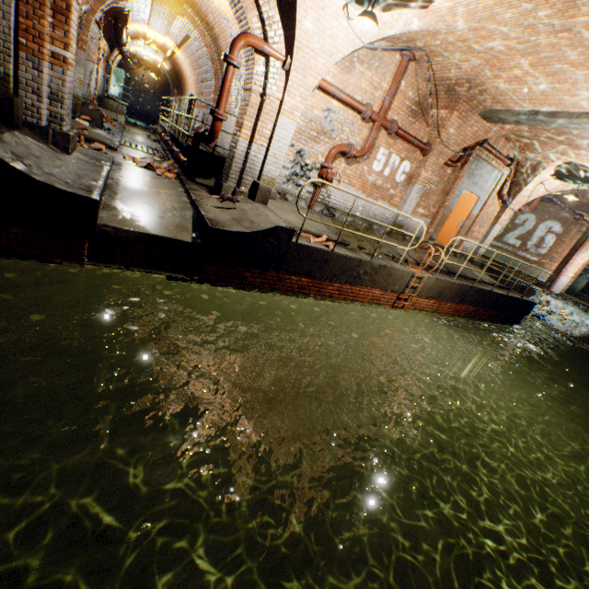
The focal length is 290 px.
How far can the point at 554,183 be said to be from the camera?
1107 cm

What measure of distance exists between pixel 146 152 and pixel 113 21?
703 cm

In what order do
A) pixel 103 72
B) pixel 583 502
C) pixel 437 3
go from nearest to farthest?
pixel 437 3
pixel 583 502
pixel 103 72

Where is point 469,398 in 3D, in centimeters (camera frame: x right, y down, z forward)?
(782, 466, 1313)

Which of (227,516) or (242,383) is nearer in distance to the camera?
(227,516)

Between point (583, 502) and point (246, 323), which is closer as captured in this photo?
point (246, 323)

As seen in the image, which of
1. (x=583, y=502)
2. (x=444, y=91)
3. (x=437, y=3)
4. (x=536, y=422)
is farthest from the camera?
(x=536, y=422)

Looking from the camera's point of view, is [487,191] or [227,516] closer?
[227,516]

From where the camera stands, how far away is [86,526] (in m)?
4.96

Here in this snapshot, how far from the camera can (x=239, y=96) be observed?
9336 millimetres

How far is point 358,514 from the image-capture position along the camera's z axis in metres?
7.12

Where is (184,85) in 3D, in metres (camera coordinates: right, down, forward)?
(-7.16, -13.63, 19.17)

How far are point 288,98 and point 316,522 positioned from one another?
31.2ft

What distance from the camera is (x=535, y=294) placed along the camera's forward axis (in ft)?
54.9

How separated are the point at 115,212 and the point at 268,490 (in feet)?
21.4

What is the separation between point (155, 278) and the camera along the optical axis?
559 centimetres

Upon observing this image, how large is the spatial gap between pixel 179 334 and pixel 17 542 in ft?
12.8

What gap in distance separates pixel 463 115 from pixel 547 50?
274 cm

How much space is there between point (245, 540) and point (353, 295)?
578 centimetres

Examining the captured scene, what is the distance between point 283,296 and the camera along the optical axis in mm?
6867

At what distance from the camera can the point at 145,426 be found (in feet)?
21.0

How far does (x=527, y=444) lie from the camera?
12570mm

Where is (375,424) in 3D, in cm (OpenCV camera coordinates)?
(261, 422, 955)
